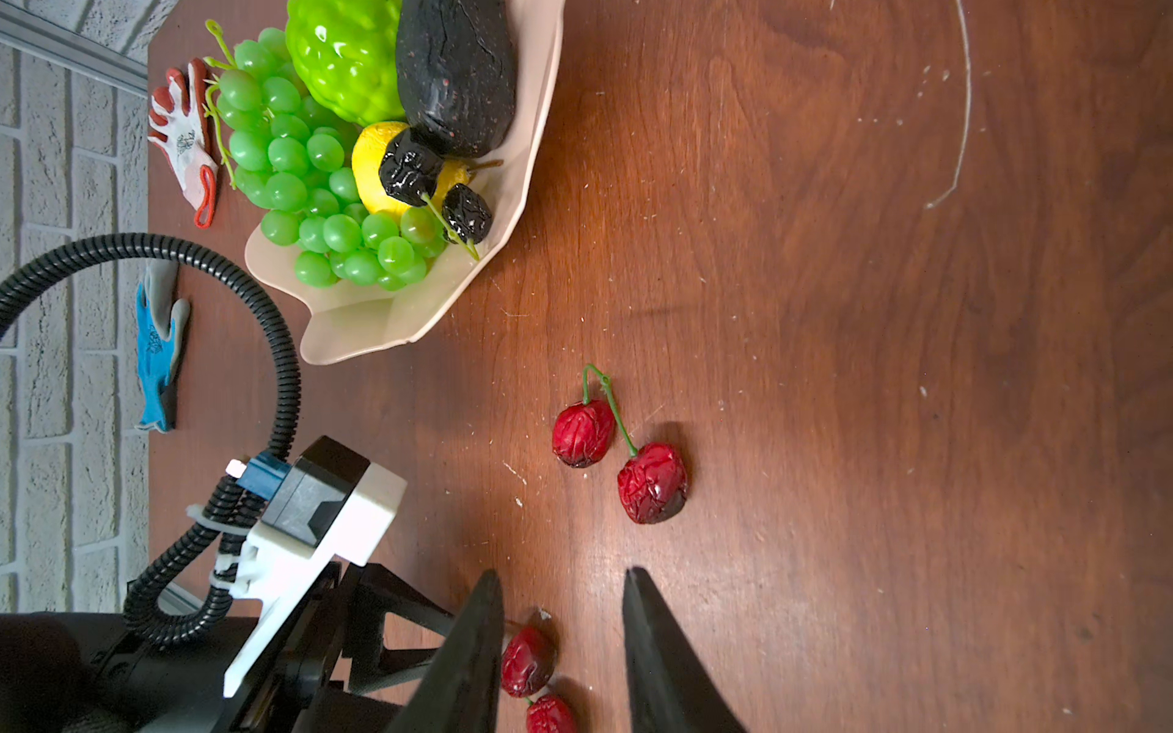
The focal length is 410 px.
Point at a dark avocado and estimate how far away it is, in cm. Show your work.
Position in the image: (454, 49)
Edges: (398, 78), (515, 78)
Apparent size = 515 - 398 = 117 px
True size ≈ 5.5 cm
Depth = focal length * true size / apparent size = 410 * 5.5 / 117 = 19.3 cm
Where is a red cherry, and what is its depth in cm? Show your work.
Position in the image: (654, 477)
Edges: (618, 495), (686, 471)
Apparent size = sqrt((686 - 618)^2 + (495 - 471)^2) = 72 px
True size ≈ 2.9 cm
Depth = focal length * true size / apparent size = 410 * 2.9 / 72 = 16.5 cm
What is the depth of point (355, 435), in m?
0.316
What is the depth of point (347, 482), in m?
0.166
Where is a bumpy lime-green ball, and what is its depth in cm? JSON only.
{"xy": [339, 34], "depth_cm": 20.0}
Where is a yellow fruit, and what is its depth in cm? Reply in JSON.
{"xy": [376, 135], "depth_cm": 21.4}
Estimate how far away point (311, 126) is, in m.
0.237
